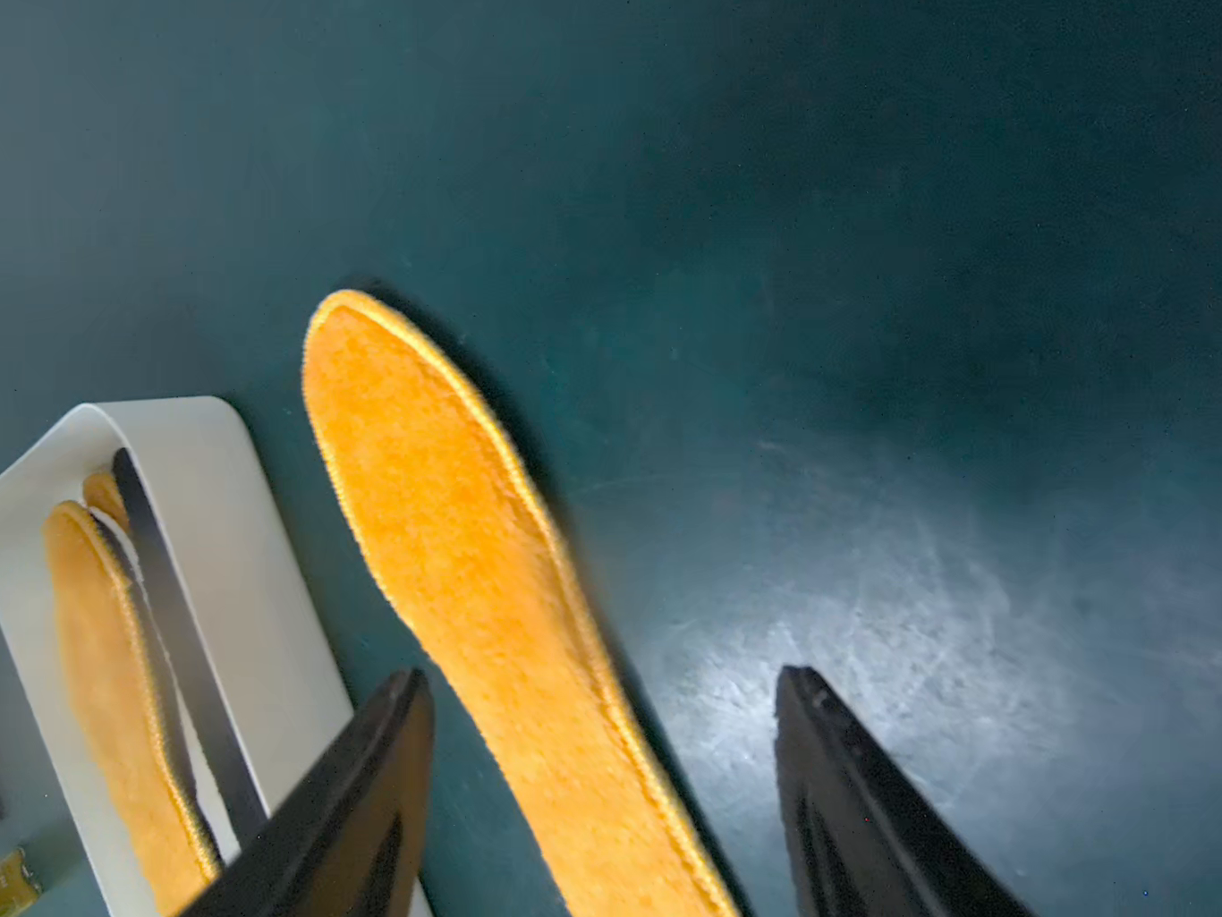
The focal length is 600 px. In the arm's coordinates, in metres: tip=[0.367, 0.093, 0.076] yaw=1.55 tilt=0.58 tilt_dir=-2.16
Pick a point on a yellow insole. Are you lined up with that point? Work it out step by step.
Yellow insole: at (453, 526)
Spot straight below the gripper: (706, 554)
Error right in the picture ≈ -0.074 m
Error up in the picture ≈ -0.006 m (measured in the arm's xy plane; from this camera angle, the point appears above the landing spot)
Picture right, in the arm's axes = (cos(yaw), sin(yaw)) = (cos(1.55), sin(1.55)) = (0.021, 1.000)
Picture up, in the arm's axes = (-sin(yaw), cos(yaw)) = (-1.000, 0.021)
Move = error right · picture right + error up · picture up = -0.074 · (0.021, 1.000) + (-0.006) · (-1.000, 0.021) = (0.004, -0.074) m
Goal = tip + move = (0.367, 0.093) + (0.004, -0.074) = (0.371, 0.019) m
Distance to move = √(0.004² + (-0.074)²) = 0.074 m
Lined up (within 0.02 m)? 0.074 ≥ 0.02, so no
